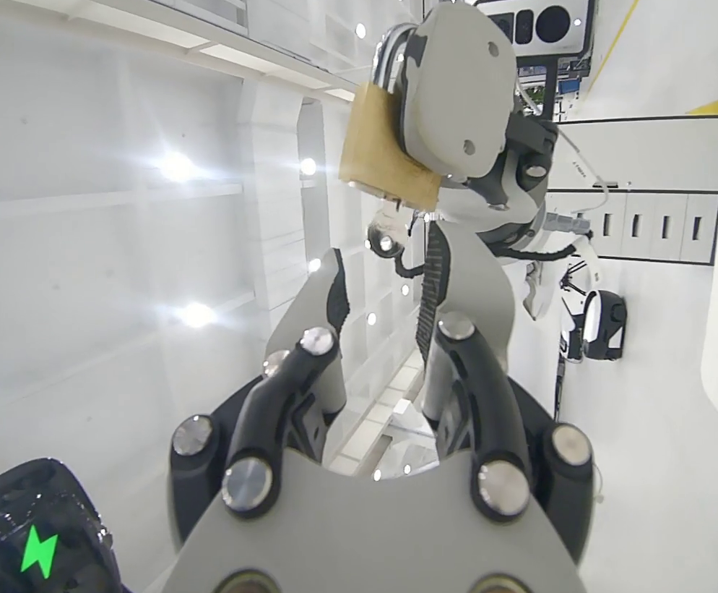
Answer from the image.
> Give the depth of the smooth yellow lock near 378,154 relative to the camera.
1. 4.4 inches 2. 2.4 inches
1.
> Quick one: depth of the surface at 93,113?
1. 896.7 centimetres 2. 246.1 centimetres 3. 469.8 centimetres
2.
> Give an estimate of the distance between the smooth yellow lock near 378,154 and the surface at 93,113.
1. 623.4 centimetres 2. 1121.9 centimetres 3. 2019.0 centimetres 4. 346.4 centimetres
4.
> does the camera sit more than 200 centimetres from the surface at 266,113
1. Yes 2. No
1.
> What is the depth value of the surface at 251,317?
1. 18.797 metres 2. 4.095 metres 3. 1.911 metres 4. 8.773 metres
2.
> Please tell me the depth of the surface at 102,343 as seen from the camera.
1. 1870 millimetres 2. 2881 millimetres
2.
